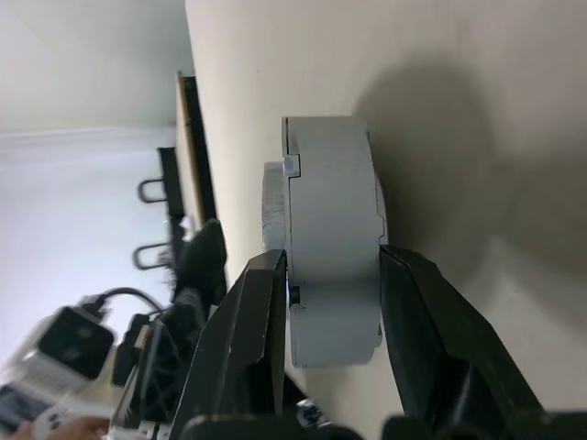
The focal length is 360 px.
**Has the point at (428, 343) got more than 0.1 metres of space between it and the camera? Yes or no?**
no

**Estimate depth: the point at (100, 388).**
approximately 0.208 metres

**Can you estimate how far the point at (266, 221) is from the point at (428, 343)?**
approximately 0.053 metres

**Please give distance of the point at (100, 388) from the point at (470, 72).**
approximately 0.239 metres

